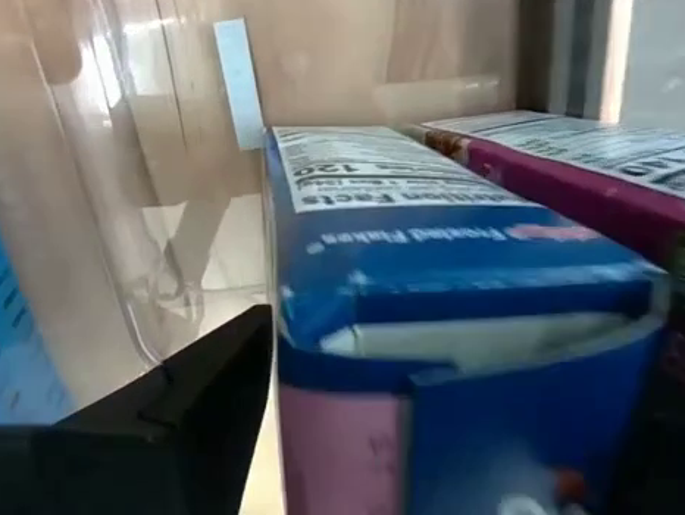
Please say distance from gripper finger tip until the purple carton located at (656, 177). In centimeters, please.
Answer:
About 6cm.
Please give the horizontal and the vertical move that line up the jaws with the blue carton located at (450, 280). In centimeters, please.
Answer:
0cm to the right and 3cm up in the gripper frame.
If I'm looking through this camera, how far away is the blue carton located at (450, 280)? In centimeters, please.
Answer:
Maybe 5cm.
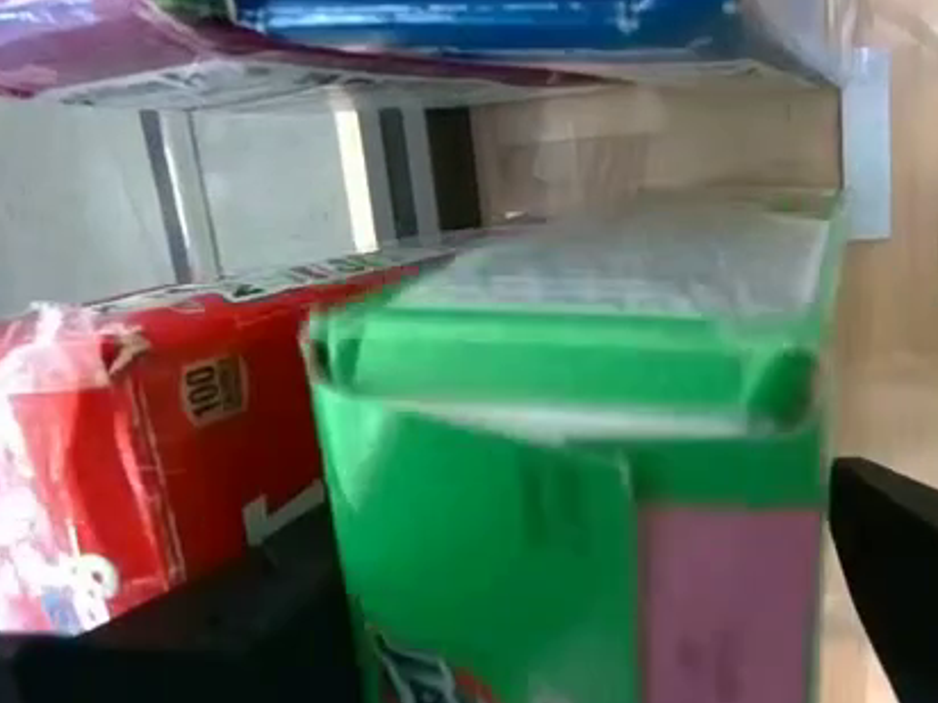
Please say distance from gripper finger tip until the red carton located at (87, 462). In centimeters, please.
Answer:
About 7cm.
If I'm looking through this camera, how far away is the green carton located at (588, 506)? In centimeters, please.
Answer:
Maybe 5cm.
